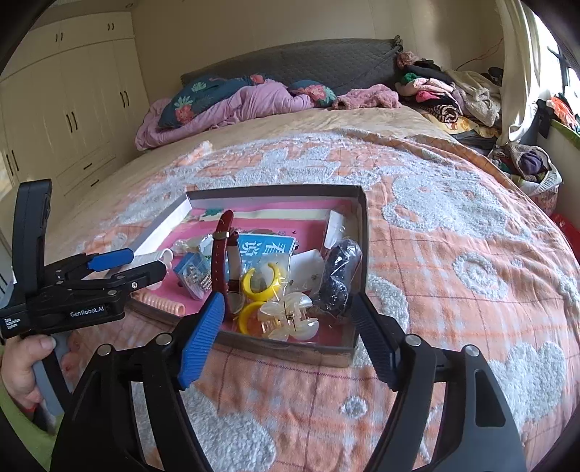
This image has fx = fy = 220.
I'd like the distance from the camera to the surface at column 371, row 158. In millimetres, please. 457 mm
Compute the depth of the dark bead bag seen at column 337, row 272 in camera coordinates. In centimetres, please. 17.6 cm
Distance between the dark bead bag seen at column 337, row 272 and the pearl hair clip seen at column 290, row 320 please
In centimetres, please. 5.4 cm
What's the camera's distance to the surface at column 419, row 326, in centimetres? 15.2 cm
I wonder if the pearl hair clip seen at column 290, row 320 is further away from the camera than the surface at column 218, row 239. no
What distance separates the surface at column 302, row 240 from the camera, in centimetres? 27.1 cm
